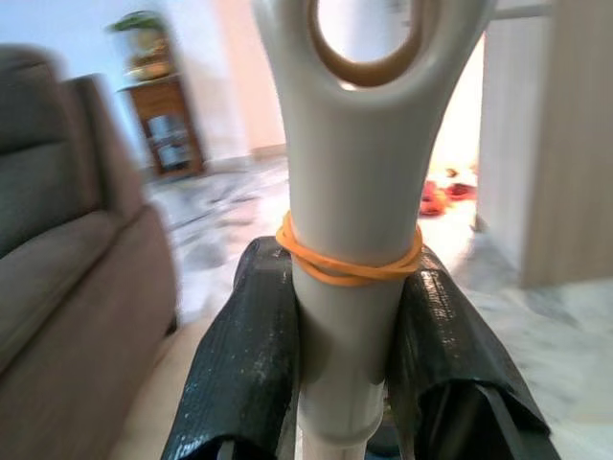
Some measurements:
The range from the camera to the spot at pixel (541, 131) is 1.003m.
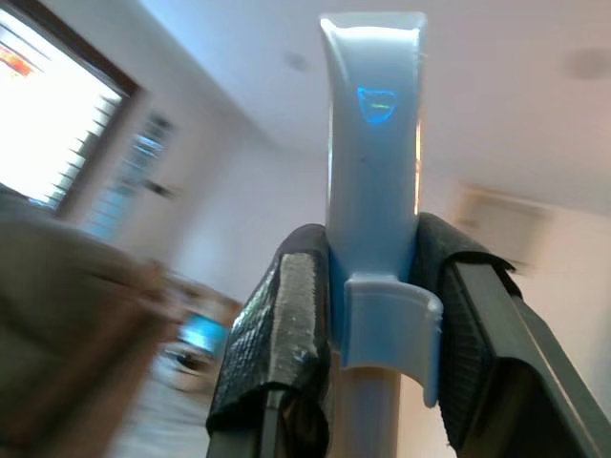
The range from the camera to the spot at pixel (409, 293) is 0.073m.
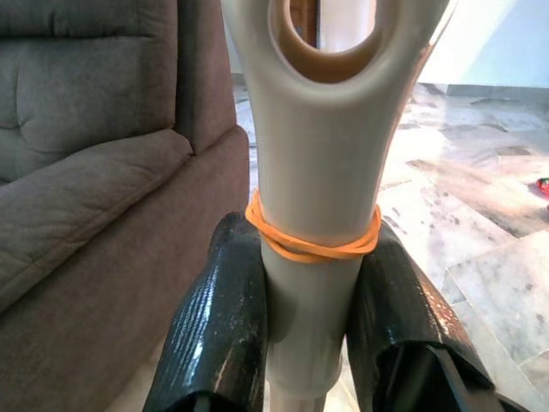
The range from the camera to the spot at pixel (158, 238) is 0.697m.
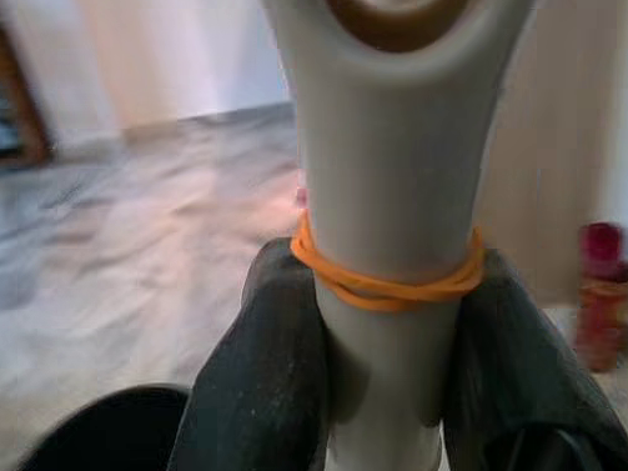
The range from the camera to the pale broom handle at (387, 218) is 0.058m.
